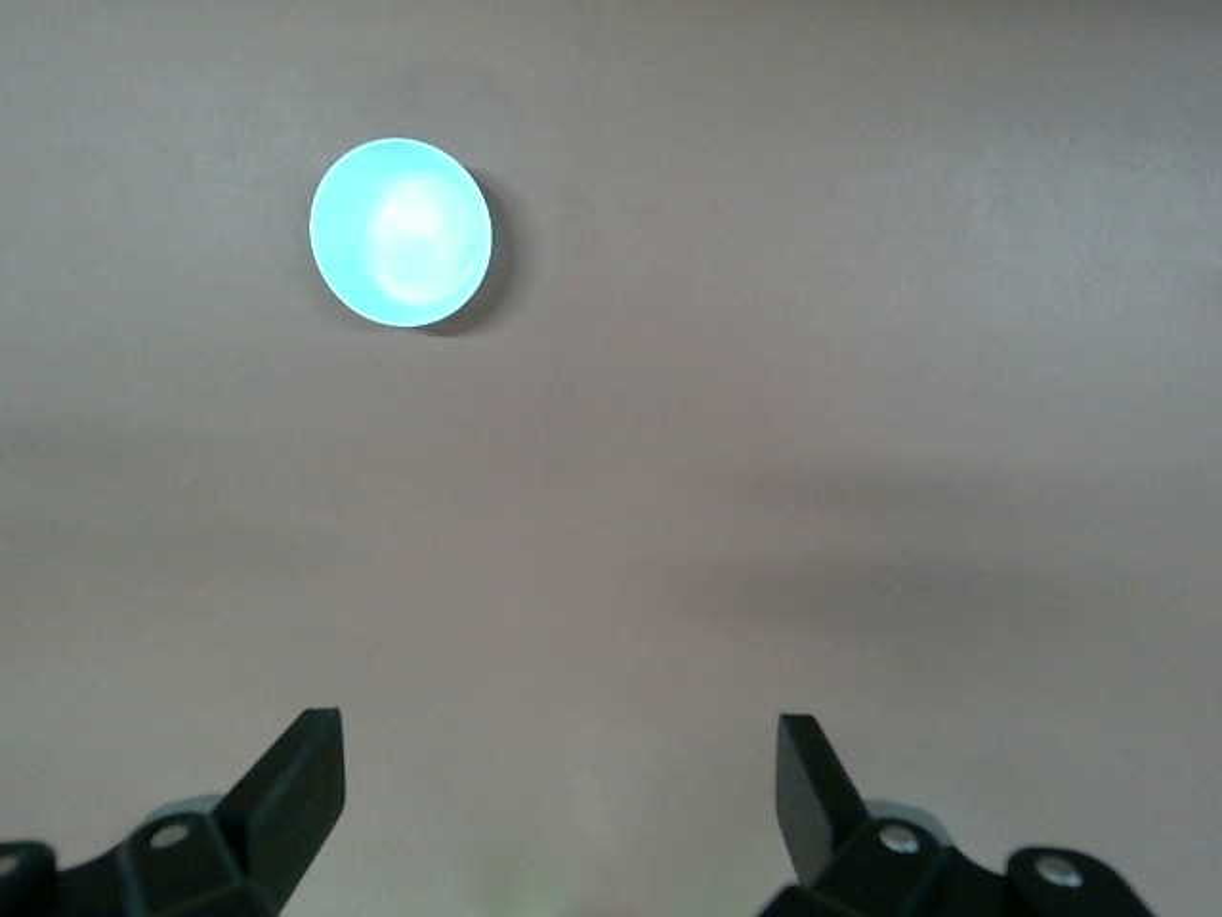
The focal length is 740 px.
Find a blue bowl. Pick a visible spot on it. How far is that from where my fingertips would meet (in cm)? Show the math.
Where the fingertips would meet: at (567, 730), depth: about 16.4 cm
Blue bowl: at (400, 234), depth: about 52.2 cm
Forward = object depth - fingertip depth = 52.2 - 16.4 = 35.8 cm
Right of the fingertips: about -14.2 cm
Down from the fingertips: about -22.1 cm
Distance = sqrt(forward^2 + right^2 + down^2) = sqrt(35.8^2 + (-14.2)^2 + (-22.1)^2) = 44.4 cm
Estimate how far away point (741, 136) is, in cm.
51.3
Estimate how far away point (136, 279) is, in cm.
53.0
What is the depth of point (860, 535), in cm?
57.2
